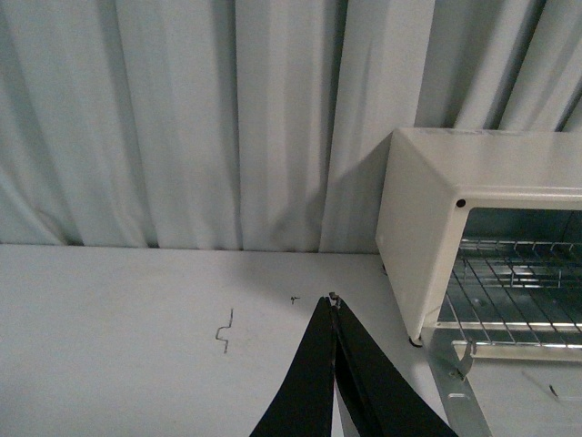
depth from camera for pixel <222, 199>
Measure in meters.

approx. 0.522 meters

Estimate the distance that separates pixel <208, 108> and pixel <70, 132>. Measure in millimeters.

approx. 182 millimeters

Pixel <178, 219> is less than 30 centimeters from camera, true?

no

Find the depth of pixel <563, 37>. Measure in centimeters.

approx. 39.5 centimeters

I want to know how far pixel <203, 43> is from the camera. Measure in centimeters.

approx. 40.9 centimeters

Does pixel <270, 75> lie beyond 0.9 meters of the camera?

no

